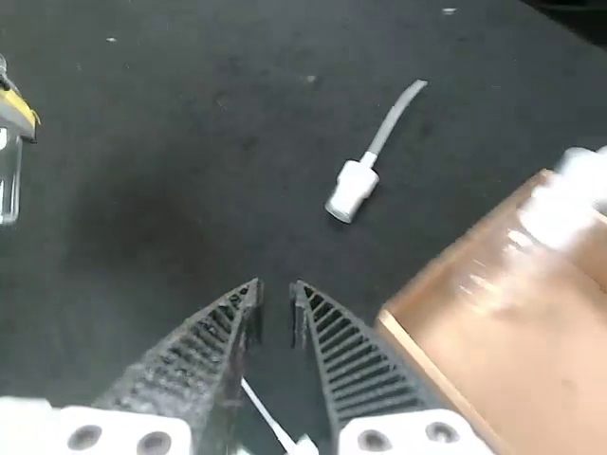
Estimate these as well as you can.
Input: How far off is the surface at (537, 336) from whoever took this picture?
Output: Around 28 cm.
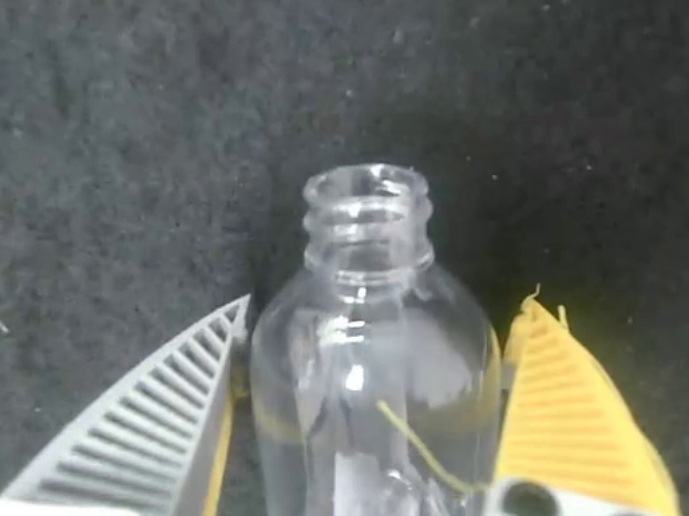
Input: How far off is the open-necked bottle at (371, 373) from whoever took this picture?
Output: Around 10 cm.
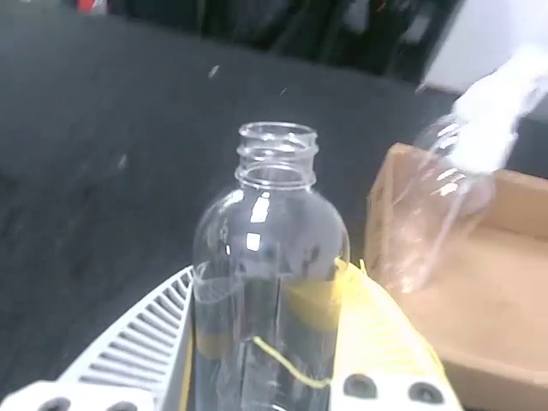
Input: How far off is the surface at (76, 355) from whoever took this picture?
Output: Around 22 cm.
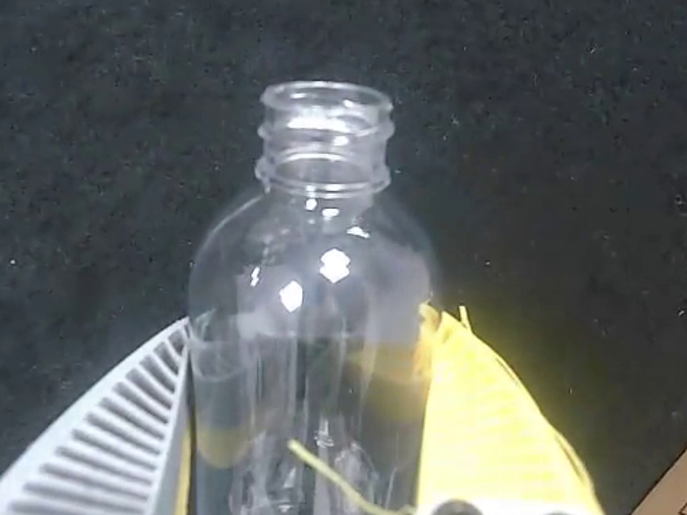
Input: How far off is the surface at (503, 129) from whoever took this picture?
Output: Around 21 cm.
